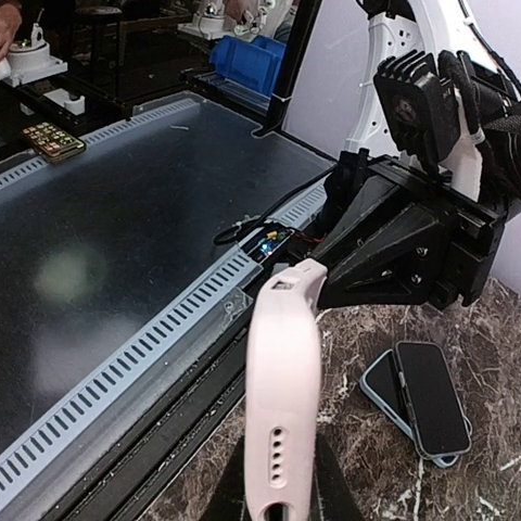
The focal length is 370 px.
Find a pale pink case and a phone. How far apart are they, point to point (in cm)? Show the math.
Pale pink case: at (283, 350), depth ≈ 5.8 cm
Phone: at (435, 413), depth ≈ 37.0 cm
Gap across the image ≈ 23.4 cm
Depth gap = 37.0 - 5.8 = 31.2 cm
Total distance = √(gap across the image² + depth gap²) = √(23.4² + 31.2²) = 39.0 cm
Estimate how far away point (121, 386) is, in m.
0.325
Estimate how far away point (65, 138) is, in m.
0.545
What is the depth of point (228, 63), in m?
0.856
